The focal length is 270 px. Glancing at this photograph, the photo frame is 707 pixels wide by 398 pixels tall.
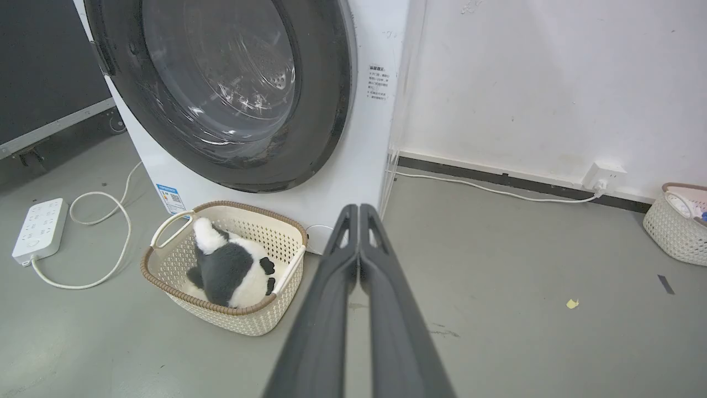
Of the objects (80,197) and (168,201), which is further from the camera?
(80,197)

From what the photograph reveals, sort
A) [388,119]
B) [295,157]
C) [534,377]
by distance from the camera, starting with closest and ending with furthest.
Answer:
[388,119] < [295,157] < [534,377]

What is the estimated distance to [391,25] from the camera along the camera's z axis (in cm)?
34.9

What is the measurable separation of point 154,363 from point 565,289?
0.953 metres

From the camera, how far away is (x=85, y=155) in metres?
1.085

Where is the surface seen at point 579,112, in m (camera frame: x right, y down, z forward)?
(0.695, -0.254, 0.802)

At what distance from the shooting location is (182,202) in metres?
0.728

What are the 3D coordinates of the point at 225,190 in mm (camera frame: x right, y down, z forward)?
(-300, -13, 644)

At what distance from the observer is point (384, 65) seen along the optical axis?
1.248 feet

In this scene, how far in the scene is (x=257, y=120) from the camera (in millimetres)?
531

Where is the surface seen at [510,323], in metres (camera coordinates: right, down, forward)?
(0.363, 0.290, 0.608)

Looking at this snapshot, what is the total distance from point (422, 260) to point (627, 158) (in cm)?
76.4

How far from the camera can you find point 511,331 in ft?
1.944

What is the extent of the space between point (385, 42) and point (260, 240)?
0.532m

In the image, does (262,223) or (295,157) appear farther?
(262,223)

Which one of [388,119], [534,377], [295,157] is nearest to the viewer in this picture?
[388,119]

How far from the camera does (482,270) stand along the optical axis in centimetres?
71.8

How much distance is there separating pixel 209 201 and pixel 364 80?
20.17 inches

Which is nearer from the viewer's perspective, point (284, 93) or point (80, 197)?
point (284, 93)

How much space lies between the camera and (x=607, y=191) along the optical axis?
2.889ft

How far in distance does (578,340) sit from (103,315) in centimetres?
105.5

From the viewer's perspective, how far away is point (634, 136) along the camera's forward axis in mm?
792

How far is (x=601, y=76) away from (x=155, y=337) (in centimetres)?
129.4
